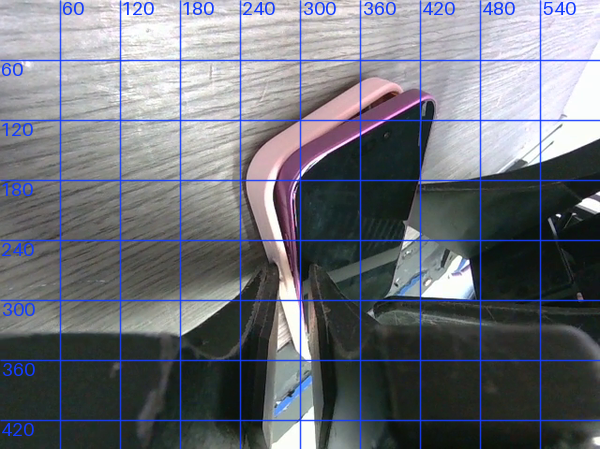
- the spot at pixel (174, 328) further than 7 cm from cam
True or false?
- true
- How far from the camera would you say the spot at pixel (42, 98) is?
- About 6.9 cm from the camera.
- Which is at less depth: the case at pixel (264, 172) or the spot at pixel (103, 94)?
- Pretty sure it's the spot at pixel (103, 94).
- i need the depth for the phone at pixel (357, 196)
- It's 13.5 cm away.
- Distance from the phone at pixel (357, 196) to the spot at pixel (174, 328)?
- Roughly 8.0 cm.
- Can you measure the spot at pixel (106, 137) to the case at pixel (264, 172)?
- ~4.5 cm
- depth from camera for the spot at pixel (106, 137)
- Roughly 8.1 cm.
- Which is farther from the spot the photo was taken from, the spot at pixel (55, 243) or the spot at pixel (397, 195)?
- The farther one is the spot at pixel (397, 195).
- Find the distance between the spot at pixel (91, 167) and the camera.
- Looks like 8.2 cm.
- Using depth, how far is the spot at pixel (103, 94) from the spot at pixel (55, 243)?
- Just about 3.6 cm.
